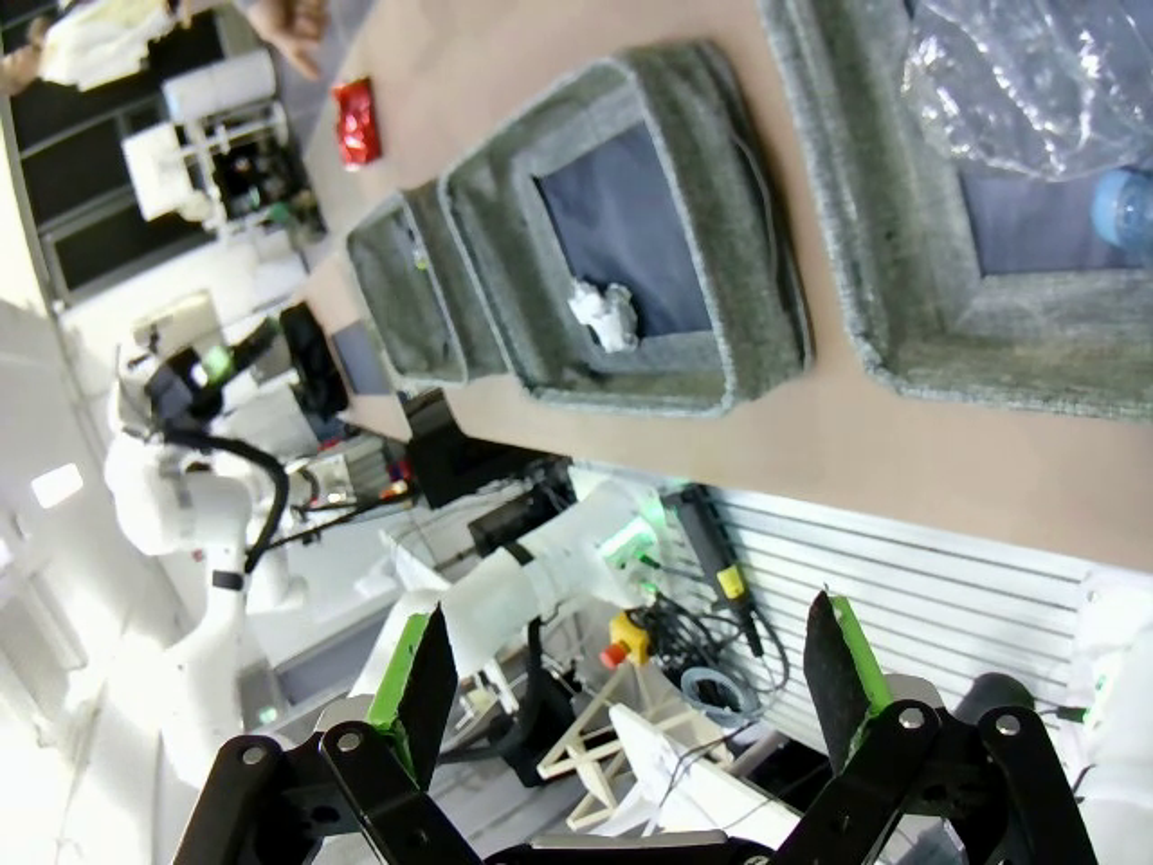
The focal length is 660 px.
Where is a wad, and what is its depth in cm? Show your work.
Pixel: (604, 312)
Endpoints: (604, 291), (604, 350)
Size in the image = 350 - 291 = 59 px
Physical size ≈ 5.1 cm
Distance = focal length · physical size / size in the image = 660 · 5.1 / 59 = 57.1 cm
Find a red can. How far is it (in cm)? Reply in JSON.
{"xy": [355, 121], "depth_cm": 76.9}
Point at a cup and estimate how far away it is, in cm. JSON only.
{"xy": [1027, 81], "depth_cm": 20.3}
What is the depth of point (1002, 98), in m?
0.218
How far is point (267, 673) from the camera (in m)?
5.000
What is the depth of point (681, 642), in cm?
99.3
